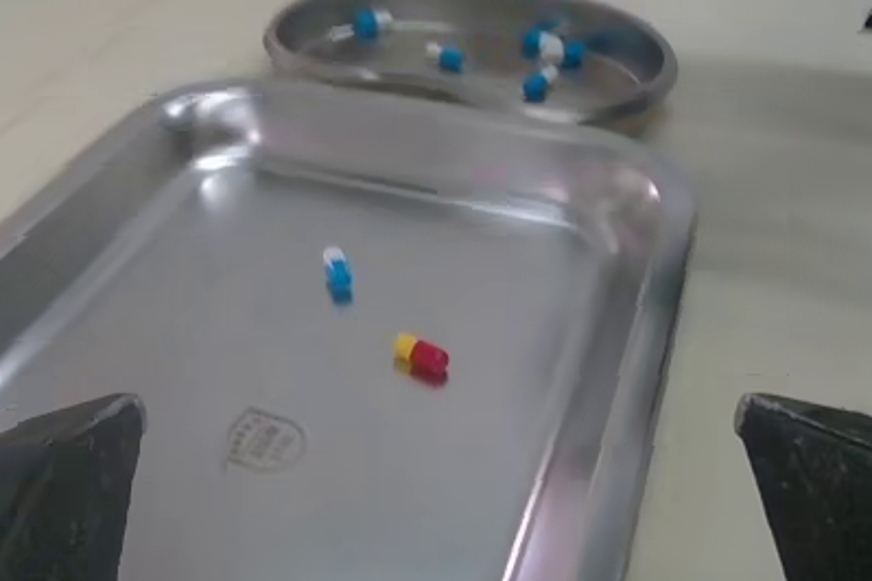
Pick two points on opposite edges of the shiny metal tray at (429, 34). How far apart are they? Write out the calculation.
Real size: about 17.6 cm
Endpoints: (285, 9), (674, 77)
Apparent size = sqrt((674 - 285)^2 + (77 - 9)^2) = 395 px
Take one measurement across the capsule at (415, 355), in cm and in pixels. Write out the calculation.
Real size: about 1.8 cm
Endpoints: (393, 345), (446, 371)
Apparent size = sqrt((446 - 393)^2 + (371 - 345)^2) = 59 px
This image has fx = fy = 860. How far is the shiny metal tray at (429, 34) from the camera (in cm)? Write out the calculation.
Depth = focal length * real size / apparent size = 860 * 17.6 / 395 = 38.3 cm
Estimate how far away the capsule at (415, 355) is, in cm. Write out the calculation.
Depth = focal length * real size / apparent size = 860 * 1.8 / 59 = 26.2 cm
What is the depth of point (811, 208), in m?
0.30
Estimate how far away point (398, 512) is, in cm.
21.4
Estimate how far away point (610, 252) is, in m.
0.28
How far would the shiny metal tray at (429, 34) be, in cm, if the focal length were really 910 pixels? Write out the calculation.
Depth = focal length * real size / apparent size = 910 * 17.6 / 395 = 40.5 cm
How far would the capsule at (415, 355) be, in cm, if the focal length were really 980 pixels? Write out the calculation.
Depth = focal length * real size / apparent size = 980 * 1.8 / 59 = 29.9 cm
